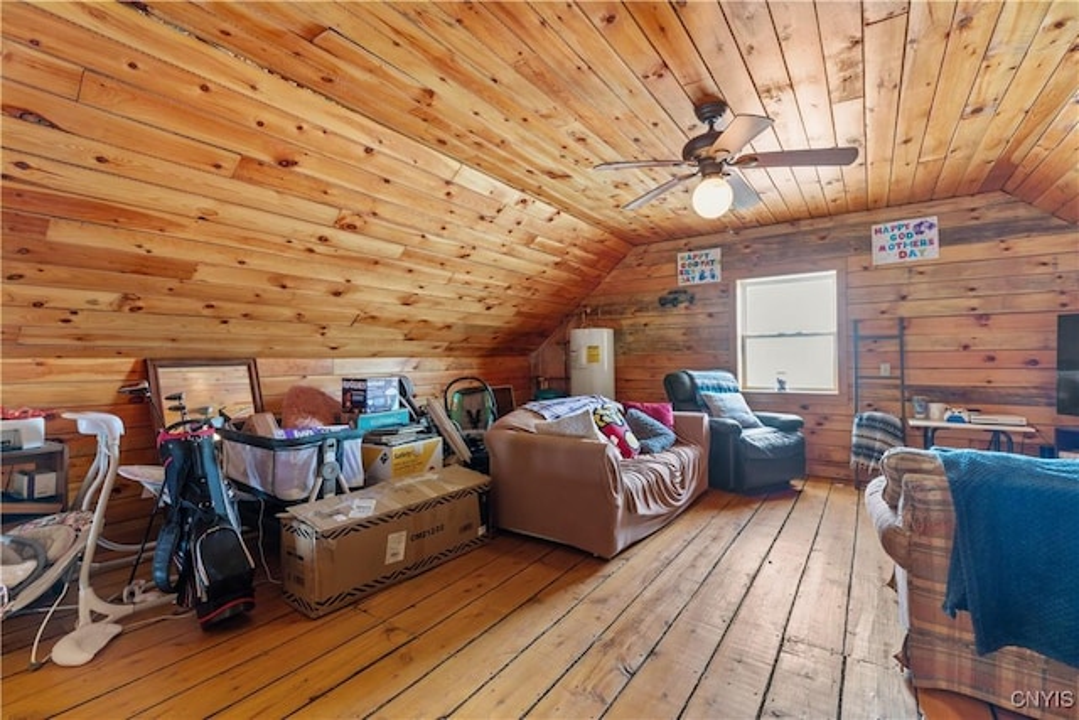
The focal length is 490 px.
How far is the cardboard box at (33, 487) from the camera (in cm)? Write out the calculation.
Endpoints: (9, 485), (57, 485)
Physical size ≈ 23.9 cm
Size in the image = 57 − 9 = 48 px
Distance = focal length × physical size / size in the image = 490 × 23.9 / 48 = 244.0 cm
